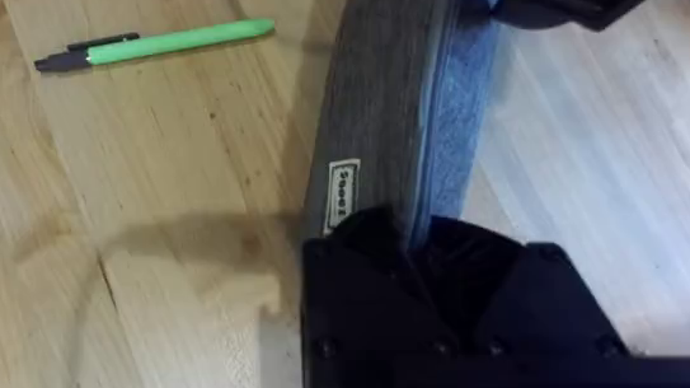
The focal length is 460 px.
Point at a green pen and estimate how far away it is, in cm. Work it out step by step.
Position in the image: (118, 47)
Endpoints: (34, 63), (272, 20)
Size in the image = sqrt((272 - 34)^2 + (63 - 20)^2) = 242 px
Physical size: about 14.8 cm
Depth = focal length * physical size / size in the image = 460 * 14.8 / 242 = 28.1 cm
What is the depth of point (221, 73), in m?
0.287
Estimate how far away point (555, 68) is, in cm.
28.5
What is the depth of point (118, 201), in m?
0.276
